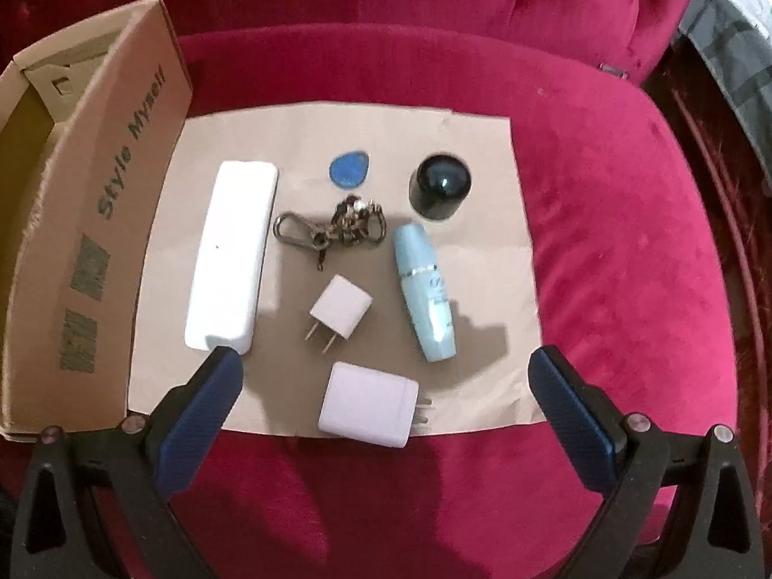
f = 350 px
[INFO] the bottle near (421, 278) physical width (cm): 2.5
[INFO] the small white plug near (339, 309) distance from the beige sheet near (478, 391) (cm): 10.5
